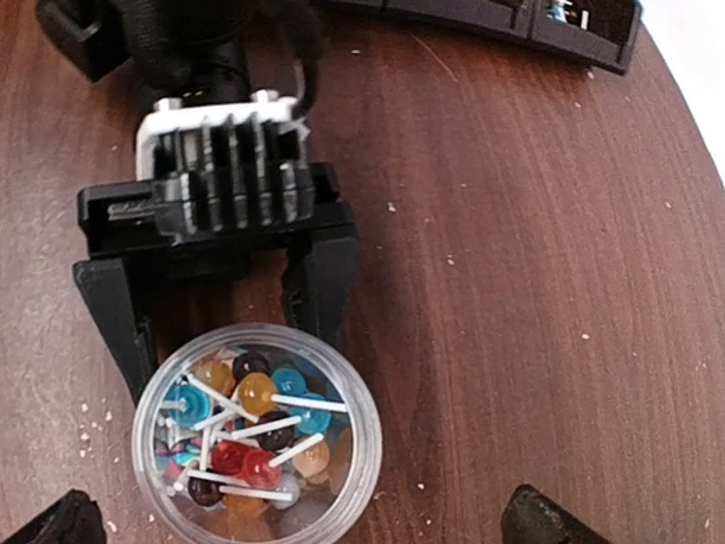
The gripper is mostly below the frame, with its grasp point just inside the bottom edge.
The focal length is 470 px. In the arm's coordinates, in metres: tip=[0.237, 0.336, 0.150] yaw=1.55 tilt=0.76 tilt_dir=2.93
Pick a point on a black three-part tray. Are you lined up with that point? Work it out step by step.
Black three-part tray: pixel (505, 4)
Spot straight below the gripper: (269, 489)
Gap right in the picture ≈ 0.183 m
Gap up in the picture ≈ 0.311 m
Picture right, in the arm's axes = (cos(yaw), sin(yaw)) = (cos(1.55), sin(1.55)) = (0.021, 1.000)
Picture up, in the arm's axes = (-sin(yaw), cos(yaw)) = (-1.000, 0.021)
Move = gap right · picture right + gap up · picture up = 0.183 · (0.021, 1.000) + 0.311 · (-1.000, 0.021) = (-0.307, 0.190) m
New position = tip + move = (0.237, 0.336) + (-0.307, 0.190) = (-0.070, 0.526) m
Distance to move = √((-0.307)² + 0.190²) = 0.361 m
Lined up (within 0.02 m)? 0.361 ≥ 0.02, so no
